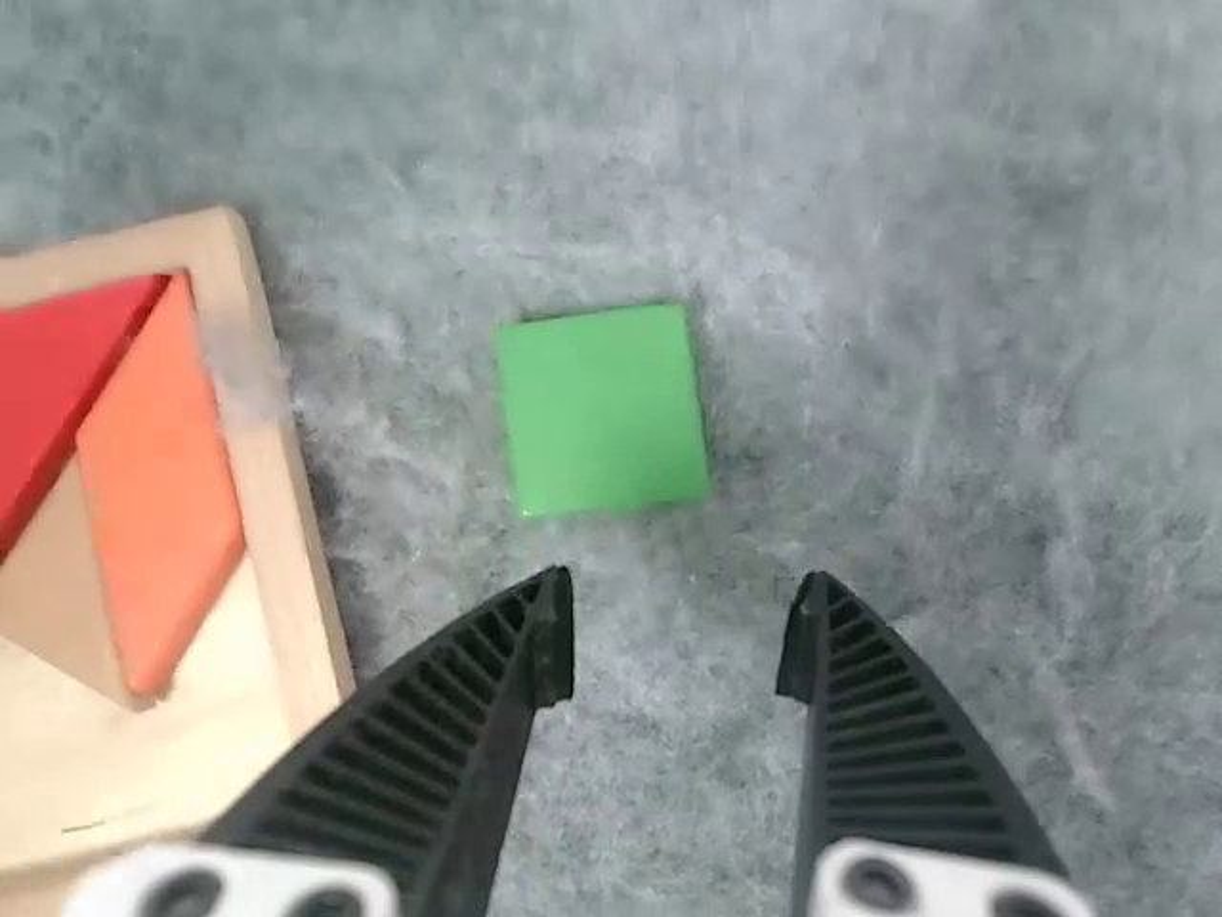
width (the green square at pixel (604, 428)): 1.4 inches
distance camera to the large red triangle at pixel (62, 344): 6.5 inches
